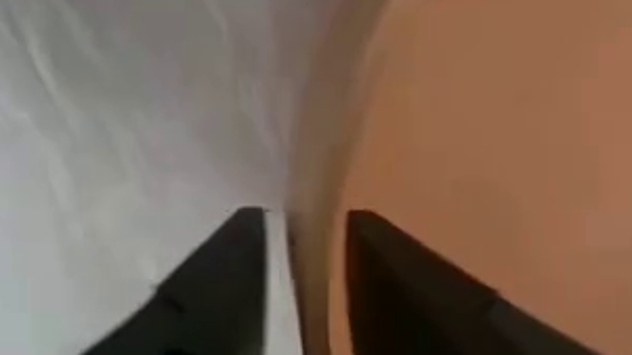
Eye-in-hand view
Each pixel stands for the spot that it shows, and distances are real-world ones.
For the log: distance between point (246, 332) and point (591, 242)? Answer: approximately 10.9 centimetres
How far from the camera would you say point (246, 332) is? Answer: approximately 6.9 centimetres
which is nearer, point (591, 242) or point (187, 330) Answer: point (187, 330)
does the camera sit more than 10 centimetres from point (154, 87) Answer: yes
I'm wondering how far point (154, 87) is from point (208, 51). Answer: approximately 1.4 centimetres
